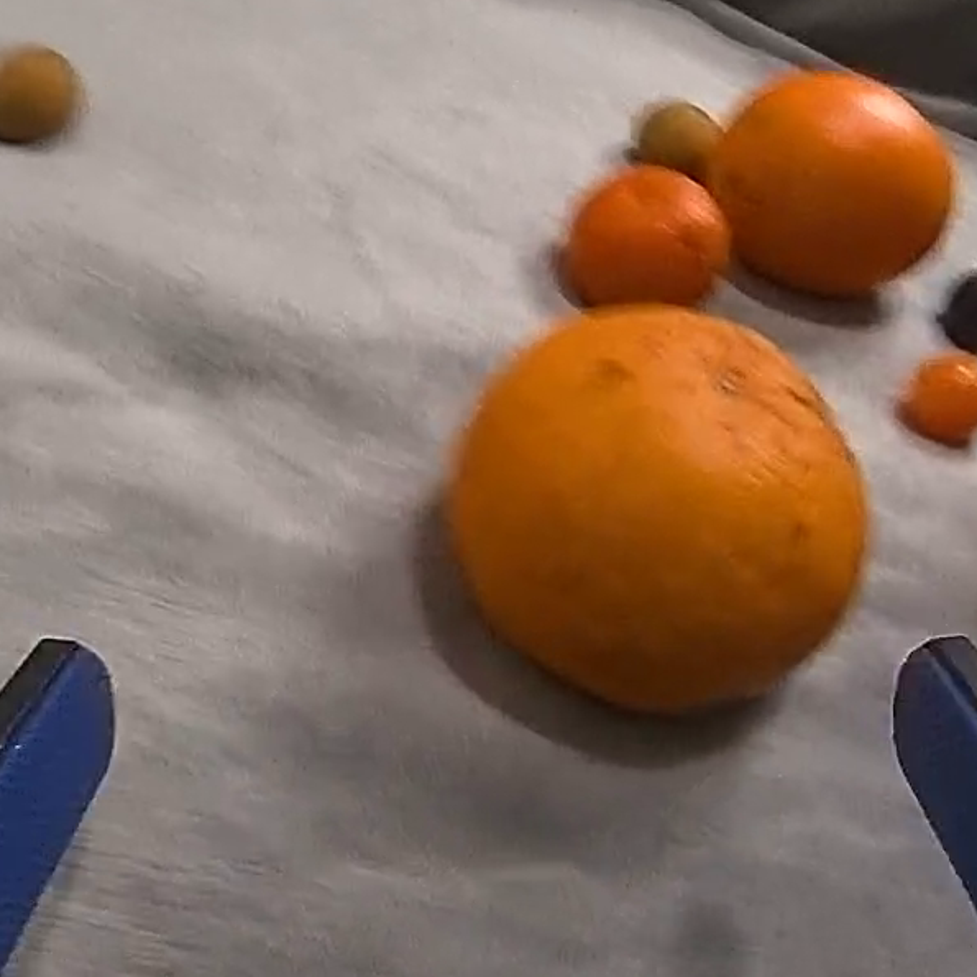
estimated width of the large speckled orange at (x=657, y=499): 7cm.
